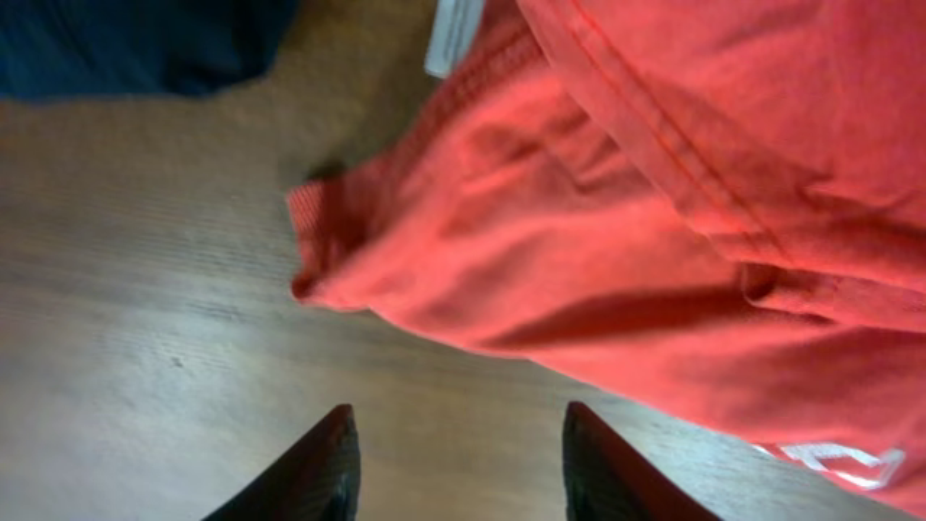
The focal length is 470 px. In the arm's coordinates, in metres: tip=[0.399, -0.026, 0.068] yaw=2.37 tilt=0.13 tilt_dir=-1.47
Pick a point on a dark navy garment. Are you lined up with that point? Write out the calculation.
Dark navy garment: at (184, 48)
Spot straight below the gripper: (481, 292)
Error right in the picture ≈ -0.065 m
Error up in the picture ≈ 0.072 m
Picture right, in the arm's axes = (cos(yaw), sin(yaw)) = (cos(2.37), sin(2.37)) = (-0.717, 0.697)
Picture up, in the arm's axes = (-sin(yaw), cos(yaw)) = (-0.697, -0.717)
Move = error right · picture right + error up · picture up = -0.065 · (-0.717, 0.697) + 0.072 · (-0.697, -0.717) = (-0.004, -0.097) m
Target = tip + move = (0.399, -0.026) + (-0.004, -0.097) = (0.395, -0.123) m
Length of the move = √((-0.004)² + (-0.097)²) = 0.097 m
Lined up (within 0.02 m)? 0.097 ≥ 0.02, so no
